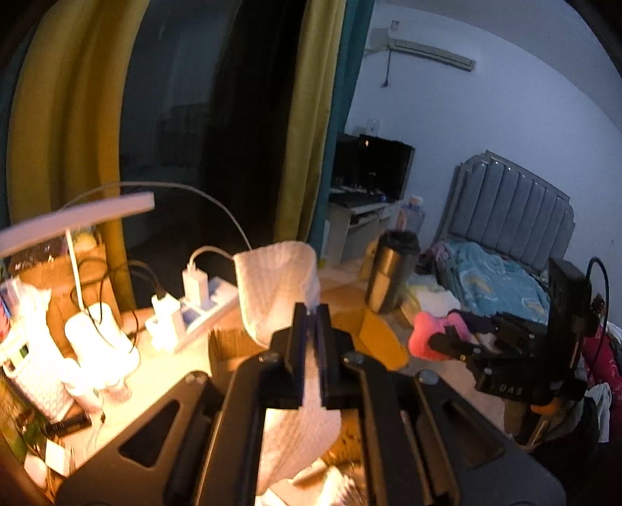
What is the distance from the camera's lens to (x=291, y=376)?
0.235 feet

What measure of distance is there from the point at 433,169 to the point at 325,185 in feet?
4.212

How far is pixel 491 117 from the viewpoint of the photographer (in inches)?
53.43

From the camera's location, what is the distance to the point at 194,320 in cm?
34.8

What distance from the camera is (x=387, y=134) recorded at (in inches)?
71.10

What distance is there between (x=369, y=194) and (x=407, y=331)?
49.39 inches

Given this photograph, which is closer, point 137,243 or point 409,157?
point 137,243

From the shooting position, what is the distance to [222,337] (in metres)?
0.301

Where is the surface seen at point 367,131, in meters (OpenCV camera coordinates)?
(0.490, -1.014, 1.792)

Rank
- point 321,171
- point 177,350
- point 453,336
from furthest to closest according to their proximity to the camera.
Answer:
point 321,171, point 177,350, point 453,336

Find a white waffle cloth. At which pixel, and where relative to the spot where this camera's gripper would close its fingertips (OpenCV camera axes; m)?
(278, 284), offset (-0.015, -0.019, -0.015)

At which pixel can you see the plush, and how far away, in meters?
[427,331], 0.199 meters

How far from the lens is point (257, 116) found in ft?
3.009

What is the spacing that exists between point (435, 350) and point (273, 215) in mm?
894

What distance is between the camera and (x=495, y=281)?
1.231m

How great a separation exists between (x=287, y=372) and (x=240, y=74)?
40.85 inches

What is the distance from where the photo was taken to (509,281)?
49.97 inches

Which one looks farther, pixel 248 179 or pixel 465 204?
pixel 465 204

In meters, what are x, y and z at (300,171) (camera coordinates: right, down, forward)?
(-0.034, -0.311, 0.891)
